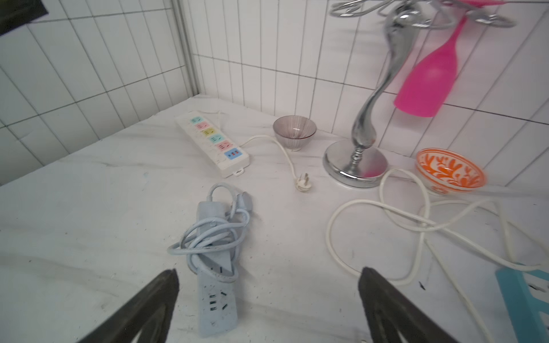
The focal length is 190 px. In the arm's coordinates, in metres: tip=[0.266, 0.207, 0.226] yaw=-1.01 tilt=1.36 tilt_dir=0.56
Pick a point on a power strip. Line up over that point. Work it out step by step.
Power strip: at (216, 303)
Going straight down, the gripper lands: below the image
Gap right in the image ≈ -0.062 m
Gap up in the image ≈ 0.050 m
Image right, in the arm's axes = (cos(yaw), sin(yaw)) = (cos(-1.01), sin(-1.01)) = (0.532, -0.847)
Image up, in the arm's axes = (-sin(yaw), cos(yaw)) = (0.847, 0.532)
Move = gap right × image right + gap up × image up = -0.062 × (0.532, -0.847) + 0.050 × (0.847, 0.532) = (0.009, 0.079) m
Target = tip + move = (0.266, 0.207) + (0.009, 0.079) = (0.275, 0.286) m
Distance to move = √(0.009² + 0.079²) = 0.080 m
Lined up before the move (within 0.02 m)? 0.080 ≥ 0.02, so no
